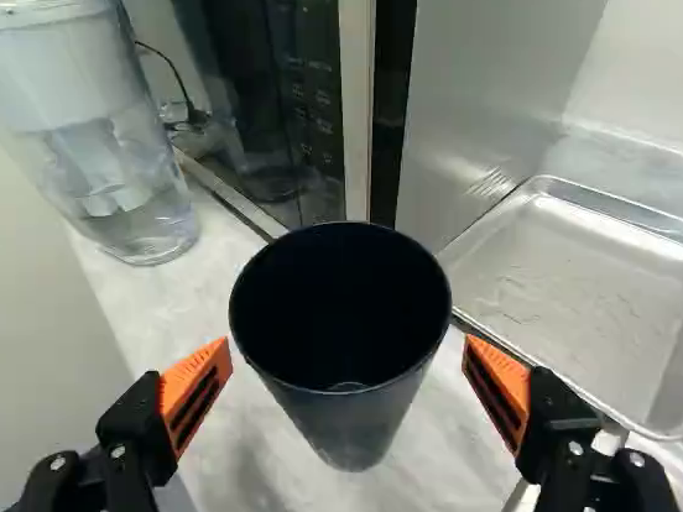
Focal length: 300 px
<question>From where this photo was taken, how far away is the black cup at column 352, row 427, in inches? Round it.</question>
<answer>4 inches</answer>
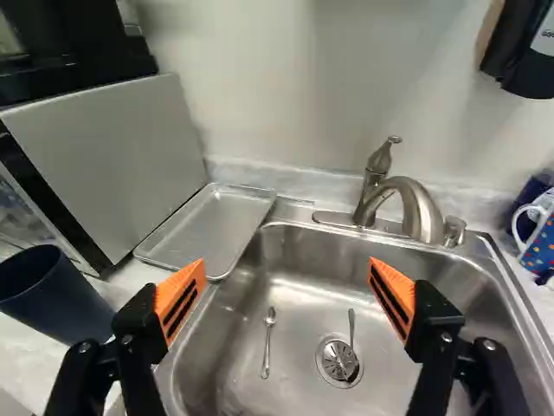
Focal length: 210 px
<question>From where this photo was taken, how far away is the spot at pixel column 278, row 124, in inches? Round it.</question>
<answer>21 inches</answer>
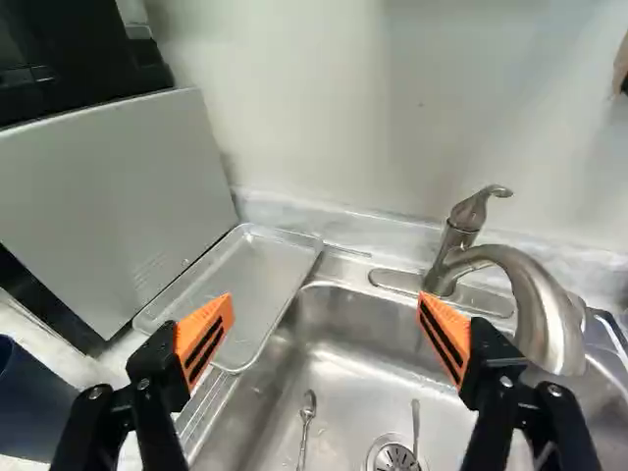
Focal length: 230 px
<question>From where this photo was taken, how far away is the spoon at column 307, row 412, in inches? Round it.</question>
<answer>18 inches</answer>
